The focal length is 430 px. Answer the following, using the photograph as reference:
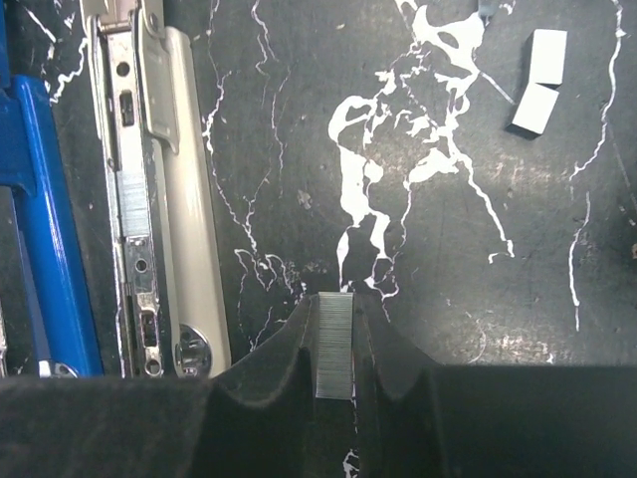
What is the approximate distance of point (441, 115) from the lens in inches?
6.63

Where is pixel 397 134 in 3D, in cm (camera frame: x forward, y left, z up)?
(17.1, -3.2, 4.1)

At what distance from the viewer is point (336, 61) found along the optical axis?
174 mm

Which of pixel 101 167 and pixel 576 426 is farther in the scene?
pixel 101 167

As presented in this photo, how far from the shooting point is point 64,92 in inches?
7.49

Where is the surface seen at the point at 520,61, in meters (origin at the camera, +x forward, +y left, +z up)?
(0.163, -0.079, 0.069)

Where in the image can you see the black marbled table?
(479, 199)

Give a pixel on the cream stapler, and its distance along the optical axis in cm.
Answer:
[170,189], 17.0 cm

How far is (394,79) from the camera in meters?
0.17

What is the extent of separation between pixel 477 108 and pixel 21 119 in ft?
0.60

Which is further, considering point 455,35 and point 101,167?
point 101,167

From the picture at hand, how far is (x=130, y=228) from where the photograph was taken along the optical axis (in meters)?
0.16

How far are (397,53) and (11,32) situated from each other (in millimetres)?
165

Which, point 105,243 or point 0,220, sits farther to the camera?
point 105,243

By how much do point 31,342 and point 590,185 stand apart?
9.04 inches

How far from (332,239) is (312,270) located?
15mm

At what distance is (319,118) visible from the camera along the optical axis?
17.5 centimetres

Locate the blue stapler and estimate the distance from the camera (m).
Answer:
(31, 199), 0.181 m

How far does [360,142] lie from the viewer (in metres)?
0.17

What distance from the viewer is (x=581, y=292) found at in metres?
0.16
